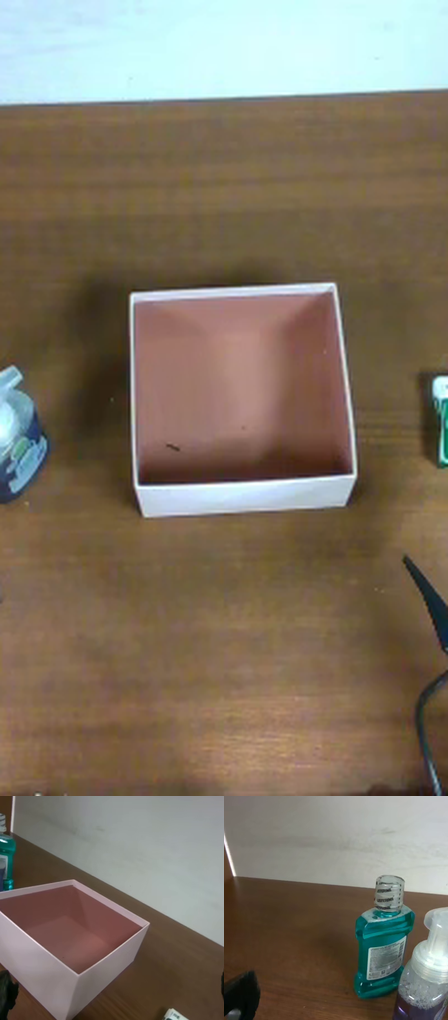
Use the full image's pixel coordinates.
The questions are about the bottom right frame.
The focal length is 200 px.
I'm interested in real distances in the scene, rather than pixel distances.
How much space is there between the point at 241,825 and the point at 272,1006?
0.58m

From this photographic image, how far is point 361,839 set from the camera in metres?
0.57

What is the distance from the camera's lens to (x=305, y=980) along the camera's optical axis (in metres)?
0.32

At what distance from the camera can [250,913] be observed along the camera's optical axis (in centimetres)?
51.4

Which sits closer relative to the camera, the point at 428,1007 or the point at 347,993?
the point at 428,1007

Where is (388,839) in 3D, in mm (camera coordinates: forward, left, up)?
(550, -147, 192)

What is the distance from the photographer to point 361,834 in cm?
56.6

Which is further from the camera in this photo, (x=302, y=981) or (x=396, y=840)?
(x=396, y=840)

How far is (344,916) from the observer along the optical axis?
19.18 inches

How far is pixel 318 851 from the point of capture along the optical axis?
0.62 metres

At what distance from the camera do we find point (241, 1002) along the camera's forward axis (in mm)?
86

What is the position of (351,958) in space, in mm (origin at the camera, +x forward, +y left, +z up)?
(358, -28, -90)

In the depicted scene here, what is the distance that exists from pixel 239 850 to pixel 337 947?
1.698ft

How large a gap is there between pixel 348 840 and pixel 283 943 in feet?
1.14

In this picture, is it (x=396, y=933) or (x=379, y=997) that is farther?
(x=379, y=997)

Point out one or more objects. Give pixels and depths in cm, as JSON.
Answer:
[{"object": "soap bottle", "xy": [432, 976], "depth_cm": 16.4}]

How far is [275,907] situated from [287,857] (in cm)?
20.2

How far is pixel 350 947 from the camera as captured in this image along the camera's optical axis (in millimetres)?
386
